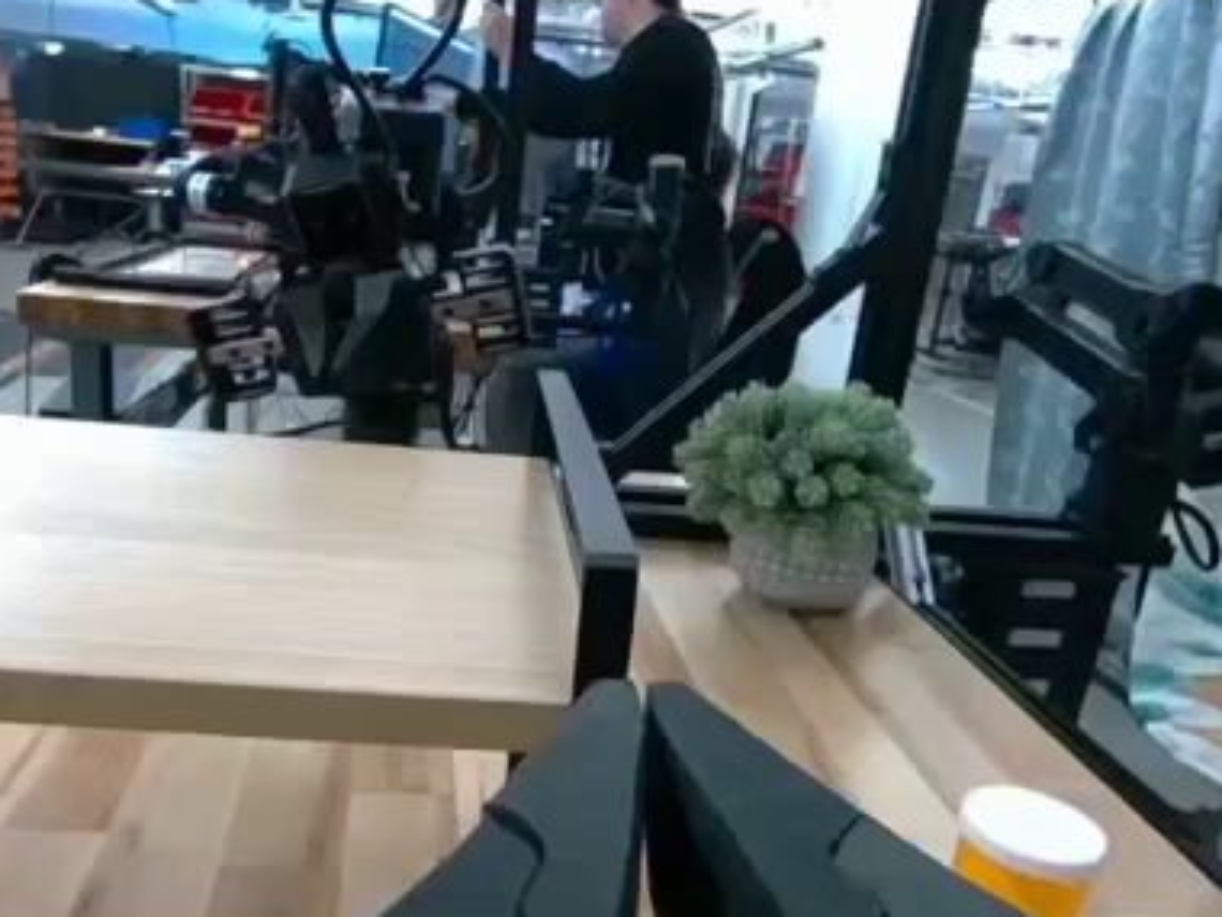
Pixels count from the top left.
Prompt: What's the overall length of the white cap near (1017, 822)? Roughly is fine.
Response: 5 cm.

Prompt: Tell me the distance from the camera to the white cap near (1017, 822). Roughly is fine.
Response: 37 cm.

